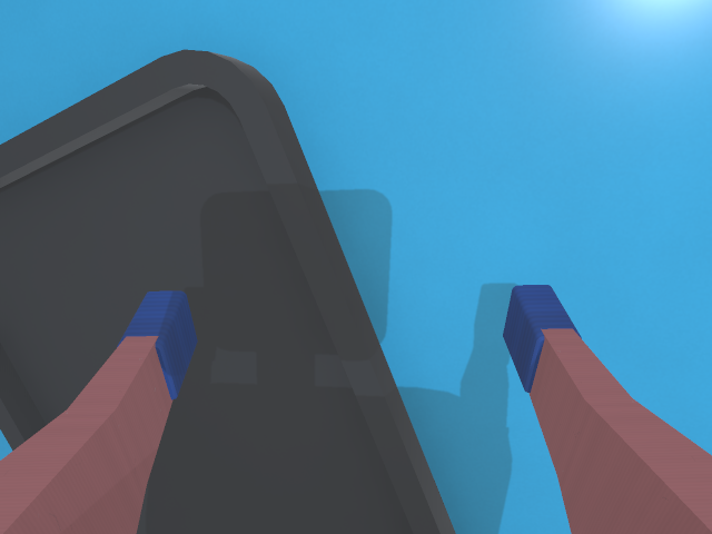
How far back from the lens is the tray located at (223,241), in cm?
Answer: The tray located at (223,241) sits about 13.0 centimeters away.
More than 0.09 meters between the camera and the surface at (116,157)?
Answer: yes
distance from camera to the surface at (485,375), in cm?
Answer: 12.7 centimeters.
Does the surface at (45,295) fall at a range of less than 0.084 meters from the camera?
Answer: no
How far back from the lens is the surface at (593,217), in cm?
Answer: Around 11.1 centimeters.
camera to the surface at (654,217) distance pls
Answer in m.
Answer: About 0.108 meters.
